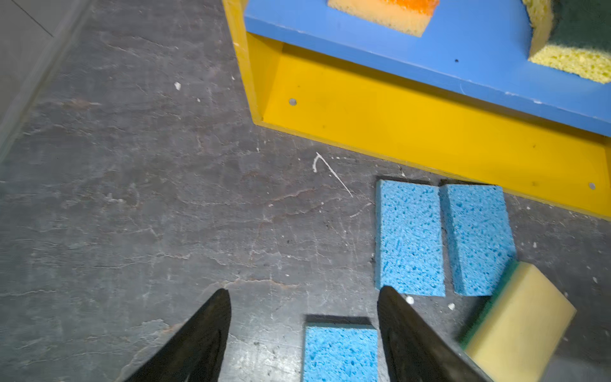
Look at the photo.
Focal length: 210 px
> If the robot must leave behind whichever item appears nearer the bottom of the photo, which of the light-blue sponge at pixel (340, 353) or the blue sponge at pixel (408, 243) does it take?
the blue sponge
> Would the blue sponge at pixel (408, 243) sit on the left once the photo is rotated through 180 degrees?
yes
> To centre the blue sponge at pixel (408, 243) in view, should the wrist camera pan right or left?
right
